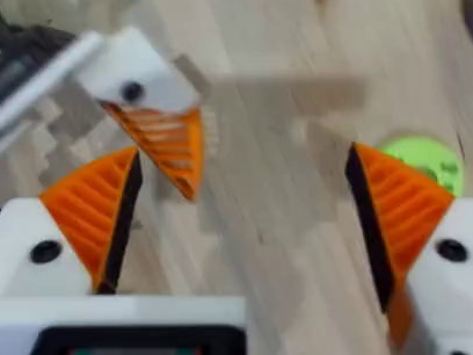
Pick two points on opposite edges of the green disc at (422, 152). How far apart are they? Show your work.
Real span: about 7.3 cm
Edges: (398, 138), (464, 179)
Span in the image = sqrt((464 - 398)^2 + (179 - 138)^2) = 78 px
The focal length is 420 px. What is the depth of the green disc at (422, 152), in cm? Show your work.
Distance from the camera = focal length * real span / span in the image = 420 * 7.3 / 78 = 39.3 cm
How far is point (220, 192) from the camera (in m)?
0.41
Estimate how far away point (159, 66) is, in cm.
21.4
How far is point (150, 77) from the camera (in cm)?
21.4
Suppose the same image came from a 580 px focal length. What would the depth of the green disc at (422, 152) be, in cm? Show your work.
Distance from the camera = focal length * real span / span in the image = 580 * 7.3 / 78 = 54.3 cm
